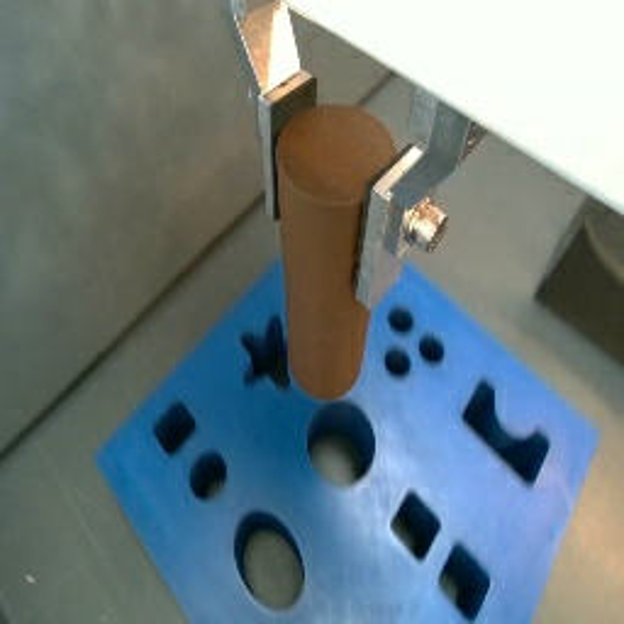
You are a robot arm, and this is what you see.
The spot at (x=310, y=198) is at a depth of 12.2 cm.
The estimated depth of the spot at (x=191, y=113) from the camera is 34.0 cm.
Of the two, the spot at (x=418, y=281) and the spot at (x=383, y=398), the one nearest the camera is the spot at (x=383, y=398).
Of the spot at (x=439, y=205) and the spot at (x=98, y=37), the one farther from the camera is the spot at (x=439, y=205).
